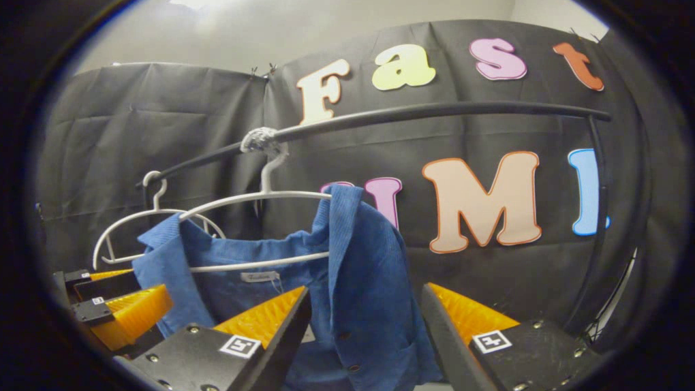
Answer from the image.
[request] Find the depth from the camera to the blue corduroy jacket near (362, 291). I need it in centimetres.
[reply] It's roughly 29 cm from the lens.
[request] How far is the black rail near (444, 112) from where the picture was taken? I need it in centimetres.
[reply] It's about 21 cm away.
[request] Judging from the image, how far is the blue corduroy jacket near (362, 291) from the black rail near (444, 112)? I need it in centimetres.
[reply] Close to 29 cm.
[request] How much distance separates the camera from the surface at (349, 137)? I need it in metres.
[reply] That's 0.75 m.
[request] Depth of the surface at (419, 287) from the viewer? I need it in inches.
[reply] 25 in or so.
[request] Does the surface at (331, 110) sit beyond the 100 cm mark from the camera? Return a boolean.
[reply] false
